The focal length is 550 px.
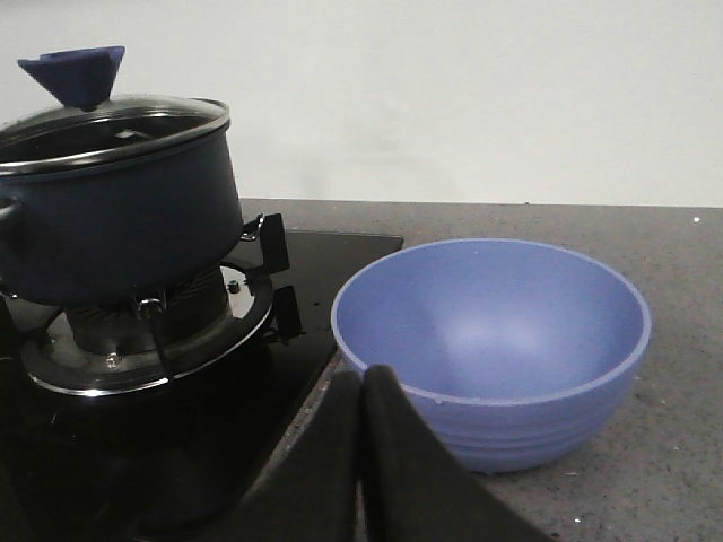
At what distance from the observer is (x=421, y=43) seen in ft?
1.755

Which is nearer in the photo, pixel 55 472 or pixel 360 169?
pixel 55 472

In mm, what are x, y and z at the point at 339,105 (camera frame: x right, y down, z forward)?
(-28, -164, 591)

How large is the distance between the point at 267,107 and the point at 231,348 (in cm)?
33.9

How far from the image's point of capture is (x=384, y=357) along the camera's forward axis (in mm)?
312

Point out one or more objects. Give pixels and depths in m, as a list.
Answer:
- light blue bowl (493, 340): 0.341 m
- blue cone knob (75, 75): 0.328 m
- pot (114, 215): 0.308 m

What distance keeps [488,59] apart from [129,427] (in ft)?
1.411

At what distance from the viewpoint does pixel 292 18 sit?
22.27 inches

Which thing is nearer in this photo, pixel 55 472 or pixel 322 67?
pixel 55 472

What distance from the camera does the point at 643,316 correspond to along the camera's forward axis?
247mm

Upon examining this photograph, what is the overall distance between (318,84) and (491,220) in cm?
23.3

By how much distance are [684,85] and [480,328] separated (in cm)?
31.1

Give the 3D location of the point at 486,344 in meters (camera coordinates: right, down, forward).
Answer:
(0.074, 0.053, 0.340)

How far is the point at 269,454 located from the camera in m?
0.292

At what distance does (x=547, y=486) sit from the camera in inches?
10.24

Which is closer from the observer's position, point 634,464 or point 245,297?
point 634,464

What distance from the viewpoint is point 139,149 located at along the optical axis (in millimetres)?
300

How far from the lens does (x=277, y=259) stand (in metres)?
0.448
